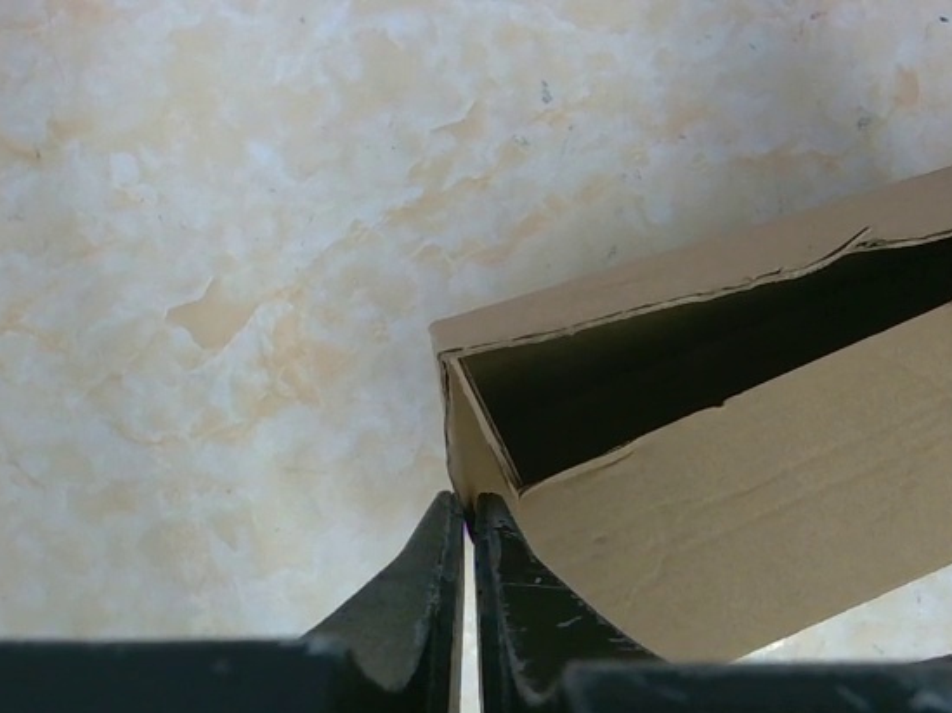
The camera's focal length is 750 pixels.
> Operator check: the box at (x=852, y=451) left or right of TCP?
Right, no doubt.
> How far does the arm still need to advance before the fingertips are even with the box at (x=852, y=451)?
I'd say 2.8 centimeters.
